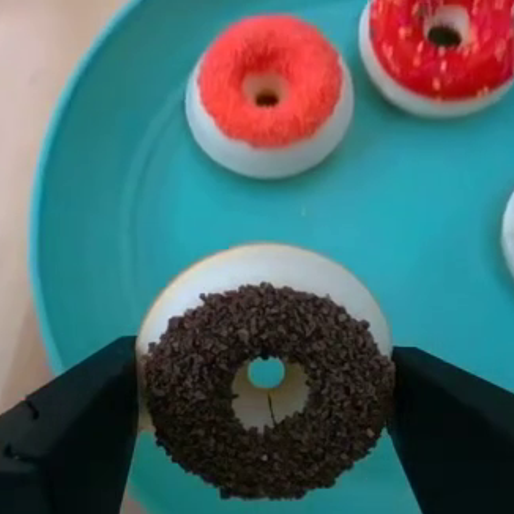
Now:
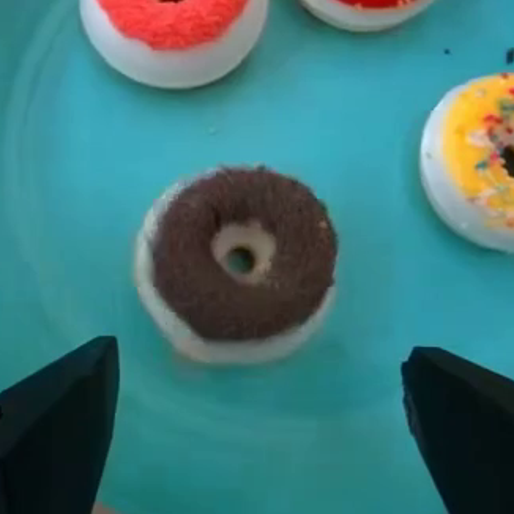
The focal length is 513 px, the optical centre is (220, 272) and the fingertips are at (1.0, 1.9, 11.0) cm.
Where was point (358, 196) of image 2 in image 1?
[442, 274]
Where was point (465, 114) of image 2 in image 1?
out of view
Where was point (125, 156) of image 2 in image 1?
[226, 239]
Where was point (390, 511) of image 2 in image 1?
out of view
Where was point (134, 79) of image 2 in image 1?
[235, 171]
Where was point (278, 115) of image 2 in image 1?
[363, 199]
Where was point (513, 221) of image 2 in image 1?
out of view
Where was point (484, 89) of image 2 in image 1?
out of view
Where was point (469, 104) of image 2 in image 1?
out of view
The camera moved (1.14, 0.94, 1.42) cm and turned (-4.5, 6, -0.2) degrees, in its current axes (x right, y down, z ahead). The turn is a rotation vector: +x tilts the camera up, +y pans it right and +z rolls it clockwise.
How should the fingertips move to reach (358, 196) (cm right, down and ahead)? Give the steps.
In image 1: (442, 274)
Lens distortion: small
With the camera's turn undone = (442, 274) rotated by (4.5, -6, 0.2) degrees = (381, 235)
Disparity in y = 235 − 196 = 39 px
Pixels from centre = 235 − 272 = -37 px
Depth = (focal length × move down − pixels from centre × move ahead) ÷ disparity = (513 × 0.94 − (-37) × 1.42) ÷ 39 = (482.22 − (-52.54)) ÷ 39 = 534.76 ÷ 39 = 13.7 cm
Right of the camera = (x − centre x) × depth ÷ focal length = (358 − 220) × 13.7 ÷ 513 = 3.7 cm
Down from the camera = (y − centre y) × depth ÷ focal length = (196 − 272) × 13.7 ÷ 513 = -2.0 cm
Offset = (right, down, depth) − fingertips = (3.7, -2.0, 13.7) − (1.0, 1.9, 11.0) = (2.7, -3.9, 2.7) cm
Between the fingers? no
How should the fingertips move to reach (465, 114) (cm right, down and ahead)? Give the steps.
In image 1: out of view, so can't triangulate
Depth ≈ 12.9 cm
Right of the camera = (x − centre x) × depth ÷ focal length = (465 − 220) × 12.9 ÷ 513 = 6.2 cm
Down from the camera = (y − centre y) × depth ÷ focal length = (114 − 272) × 12.9 ÷ 513 = -4.0 cm
Offset = (right, down, depth) − fingertips = (6.2, -4.0, 12.9) − (1.0, 1.9, 11.0) = (5.2, -5.9, 1.9) cm
Between the fingers? no
